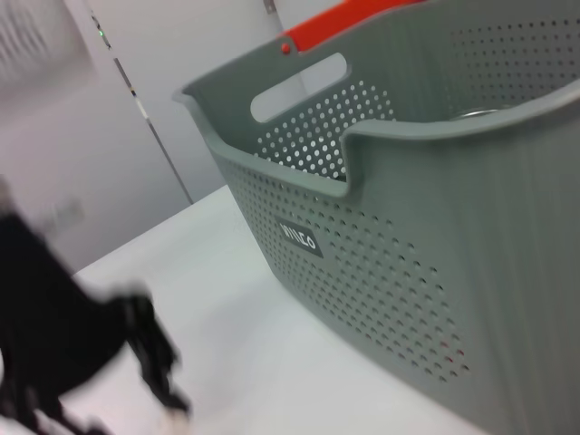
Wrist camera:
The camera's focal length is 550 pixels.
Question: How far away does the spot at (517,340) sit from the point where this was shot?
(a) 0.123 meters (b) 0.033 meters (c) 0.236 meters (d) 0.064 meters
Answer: (c)

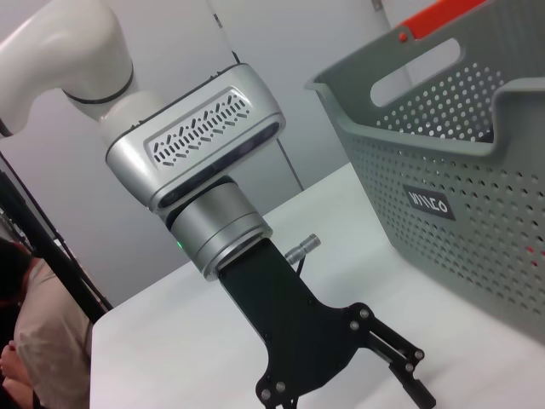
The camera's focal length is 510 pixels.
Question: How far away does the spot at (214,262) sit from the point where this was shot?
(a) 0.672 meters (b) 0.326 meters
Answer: (b)

